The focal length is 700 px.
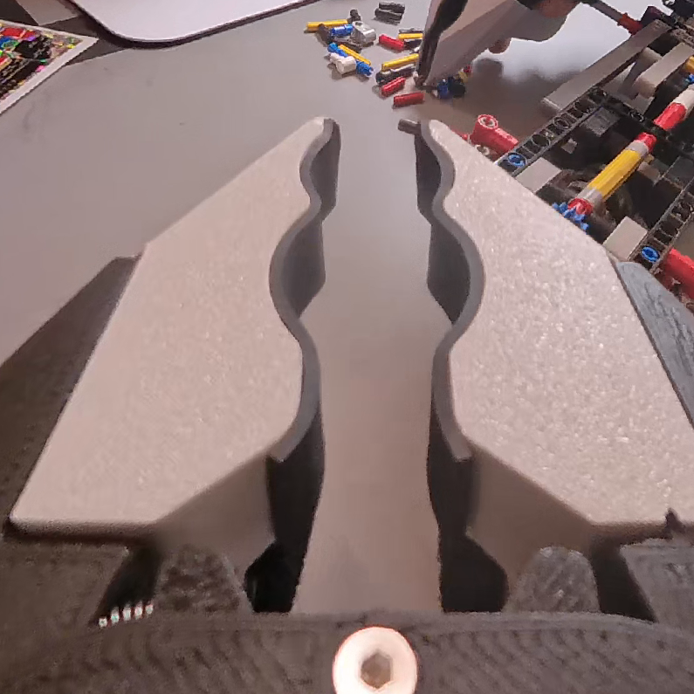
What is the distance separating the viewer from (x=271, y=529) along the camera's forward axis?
0.079m

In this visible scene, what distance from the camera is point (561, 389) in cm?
7.9

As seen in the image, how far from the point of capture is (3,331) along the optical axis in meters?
0.240

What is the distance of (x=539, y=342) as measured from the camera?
0.083 meters

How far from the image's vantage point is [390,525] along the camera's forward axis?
0.206m

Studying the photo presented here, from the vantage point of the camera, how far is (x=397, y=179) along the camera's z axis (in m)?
0.295

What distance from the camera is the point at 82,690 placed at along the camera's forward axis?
57mm
